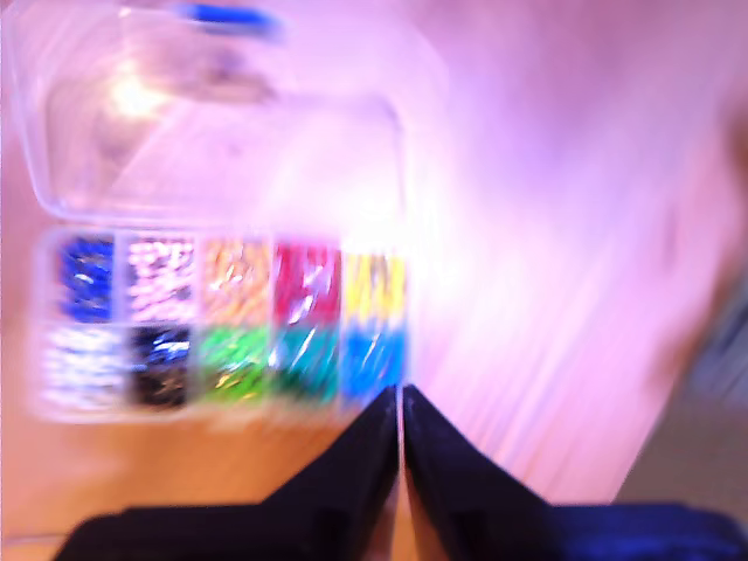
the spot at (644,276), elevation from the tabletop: 0.000 m
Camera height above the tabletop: 0.200 m
